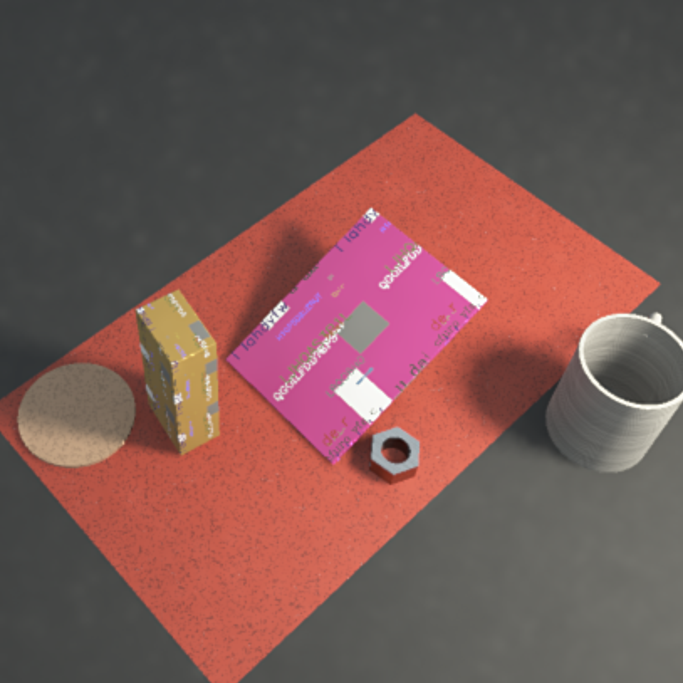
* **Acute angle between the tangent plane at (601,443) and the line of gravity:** 0°
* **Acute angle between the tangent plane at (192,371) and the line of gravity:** 0°
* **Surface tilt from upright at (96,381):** 90°
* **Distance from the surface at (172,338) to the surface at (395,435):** 220 mm
